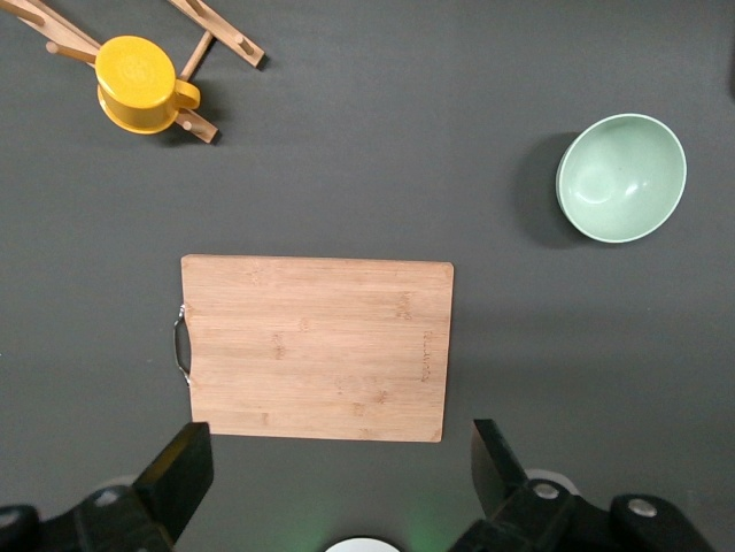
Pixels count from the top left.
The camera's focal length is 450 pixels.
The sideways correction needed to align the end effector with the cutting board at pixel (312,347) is 0.063 m to the left.
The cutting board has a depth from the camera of 0.559 m.
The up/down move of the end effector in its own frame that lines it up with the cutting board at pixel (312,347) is 0.056 m down.
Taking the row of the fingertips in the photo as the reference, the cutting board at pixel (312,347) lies above it.
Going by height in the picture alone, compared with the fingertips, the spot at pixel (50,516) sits lower.
